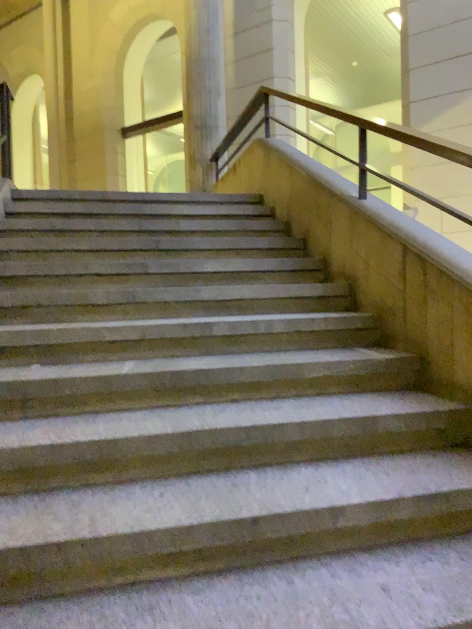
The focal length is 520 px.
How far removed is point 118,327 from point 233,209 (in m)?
1.95

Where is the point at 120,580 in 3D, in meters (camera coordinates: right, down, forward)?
(-0.29, 0.70, 1.33)

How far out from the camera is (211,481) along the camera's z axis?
1595 millimetres

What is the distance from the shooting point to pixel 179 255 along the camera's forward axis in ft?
10.2

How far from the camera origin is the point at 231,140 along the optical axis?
497 cm

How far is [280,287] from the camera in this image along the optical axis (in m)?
2.81

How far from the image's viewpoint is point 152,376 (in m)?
2.00

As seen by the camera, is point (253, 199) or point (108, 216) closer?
point (108, 216)

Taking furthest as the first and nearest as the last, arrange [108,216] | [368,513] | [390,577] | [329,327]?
1. [108,216]
2. [329,327]
3. [368,513]
4. [390,577]

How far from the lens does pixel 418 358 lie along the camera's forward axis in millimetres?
2230

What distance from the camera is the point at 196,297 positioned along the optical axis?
2.65 meters

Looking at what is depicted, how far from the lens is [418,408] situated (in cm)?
192

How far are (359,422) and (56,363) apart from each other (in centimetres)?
117

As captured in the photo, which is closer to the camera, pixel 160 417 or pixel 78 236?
pixel 160 417

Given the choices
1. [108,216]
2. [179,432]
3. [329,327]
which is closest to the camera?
[179,432]

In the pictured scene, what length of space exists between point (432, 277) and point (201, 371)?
3.29 ft

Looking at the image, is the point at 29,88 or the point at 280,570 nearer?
the point at 280,570

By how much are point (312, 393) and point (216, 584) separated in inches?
36.5

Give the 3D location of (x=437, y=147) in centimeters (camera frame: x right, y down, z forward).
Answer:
(88, -70, 226)

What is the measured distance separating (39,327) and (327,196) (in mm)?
1795

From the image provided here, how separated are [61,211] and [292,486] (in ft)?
9.03

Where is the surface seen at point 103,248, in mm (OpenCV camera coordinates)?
(-773, -349, 3064)

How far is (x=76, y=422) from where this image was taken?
1.69 metres
